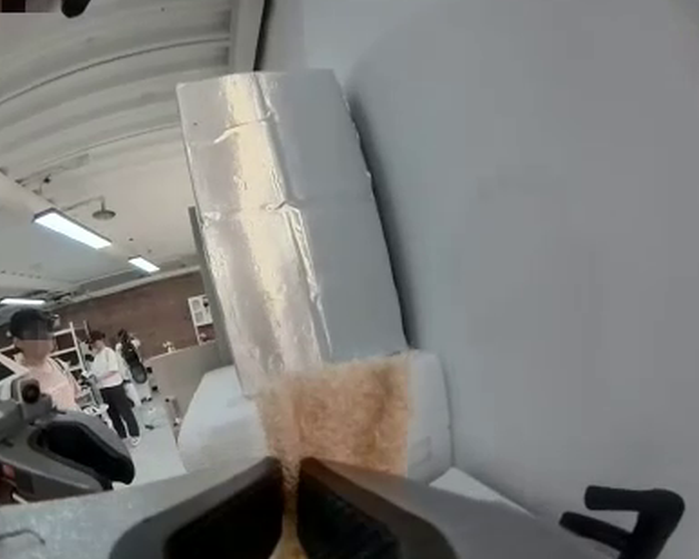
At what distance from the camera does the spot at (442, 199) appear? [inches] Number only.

19

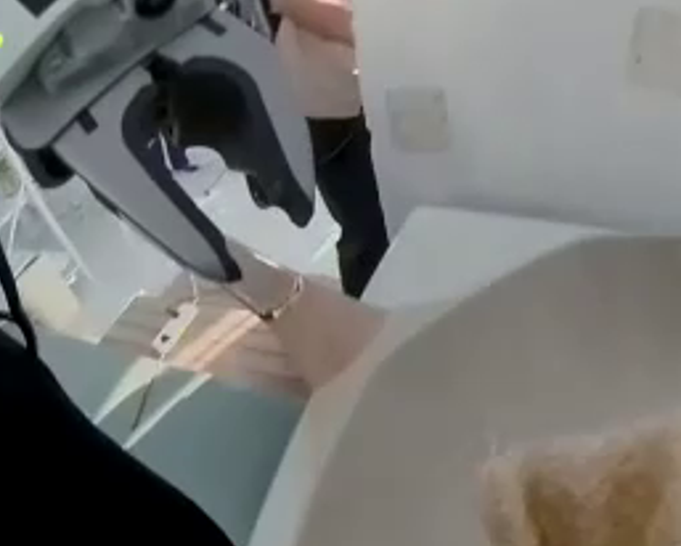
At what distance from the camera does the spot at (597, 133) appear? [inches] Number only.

11

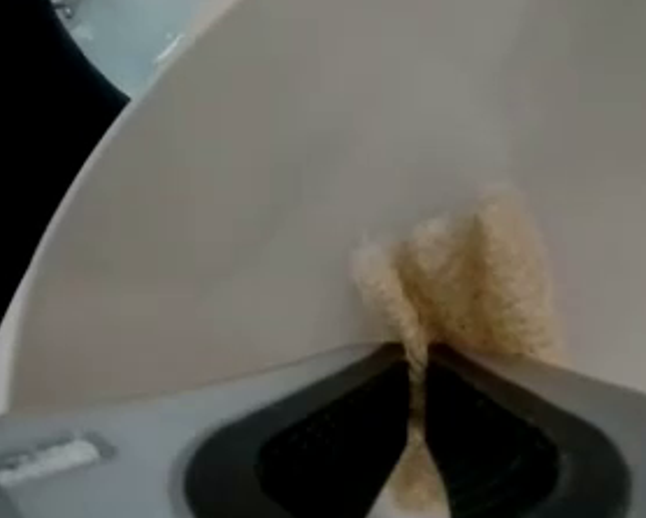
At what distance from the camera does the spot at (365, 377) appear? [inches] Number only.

4

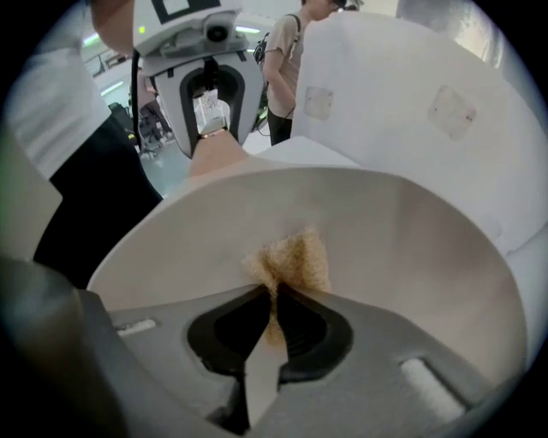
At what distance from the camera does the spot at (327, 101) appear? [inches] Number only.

7

